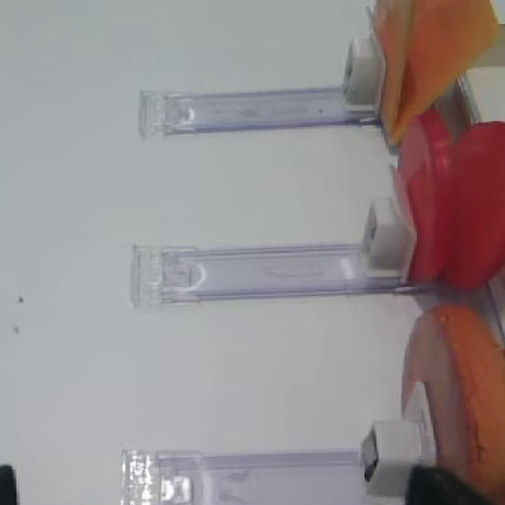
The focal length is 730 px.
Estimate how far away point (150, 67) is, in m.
0.52
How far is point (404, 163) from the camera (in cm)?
36.9
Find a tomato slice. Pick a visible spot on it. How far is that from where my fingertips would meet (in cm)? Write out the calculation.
Where the fingertips would meet: at (211, 493), depth ≈ 12.1 cm
Tomato slice: at (490, 157), depth ≈ 33.4 cm
Ahead = object depth - fingertip depth = 33.4 - 12.1 = 21.3 cm
Right of the fingertips ≈ 12.9 cm
Down from the fingertips ≈ -10.4 cm
Distance = √(ahead² + right² + down²) = √(21.3² + 12.9² + (-10.4)²) = 27.0 cm
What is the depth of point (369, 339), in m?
0.38
